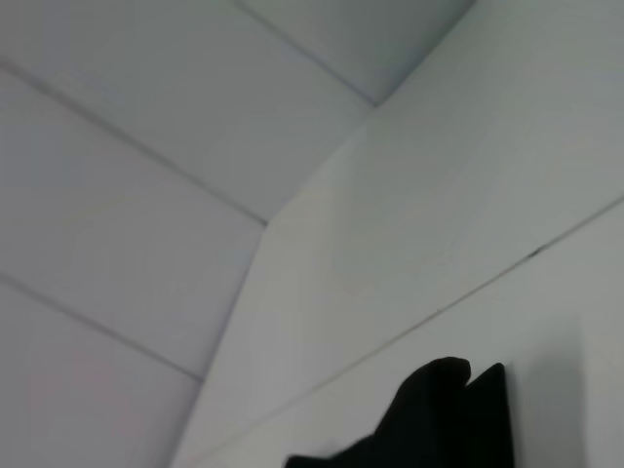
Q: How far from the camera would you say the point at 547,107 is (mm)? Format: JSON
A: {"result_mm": 555}
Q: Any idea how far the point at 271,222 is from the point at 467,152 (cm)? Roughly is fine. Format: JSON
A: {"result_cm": 69}
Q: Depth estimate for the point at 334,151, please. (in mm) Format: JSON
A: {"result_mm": 1150}
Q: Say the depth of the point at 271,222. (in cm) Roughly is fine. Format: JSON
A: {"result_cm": 129}
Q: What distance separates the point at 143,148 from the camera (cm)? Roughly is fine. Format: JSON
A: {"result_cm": 118}
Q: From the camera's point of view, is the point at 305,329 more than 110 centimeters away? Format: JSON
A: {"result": false}
